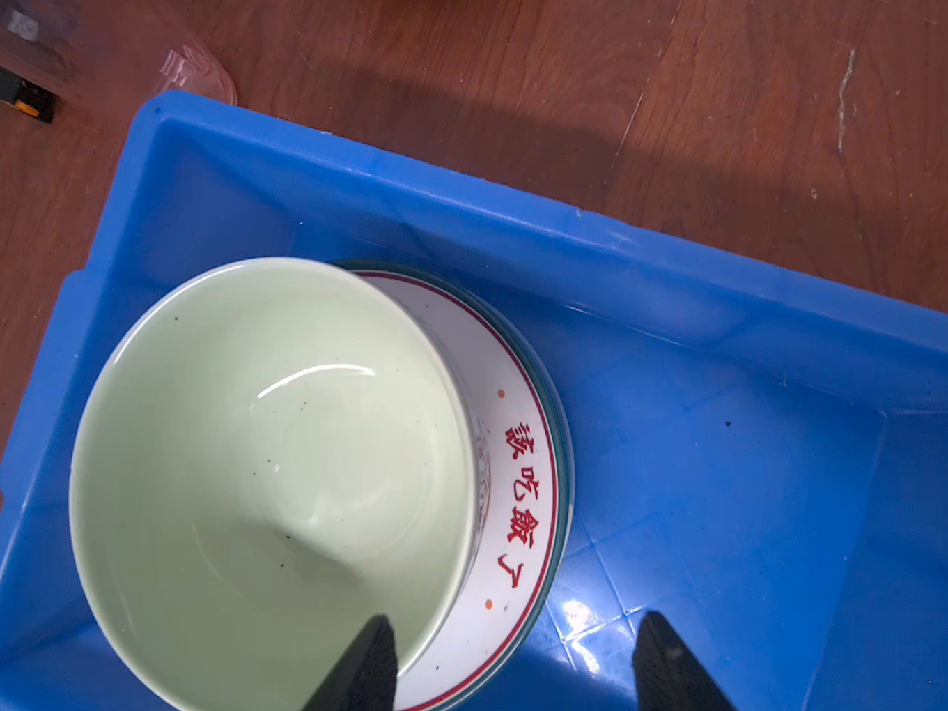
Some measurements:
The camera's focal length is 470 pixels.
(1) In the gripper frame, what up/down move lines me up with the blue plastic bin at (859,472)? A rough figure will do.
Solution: 6 cm down
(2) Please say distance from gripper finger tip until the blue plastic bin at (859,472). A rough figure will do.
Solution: approximately 22 cm
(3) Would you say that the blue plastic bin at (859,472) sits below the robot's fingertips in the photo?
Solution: no
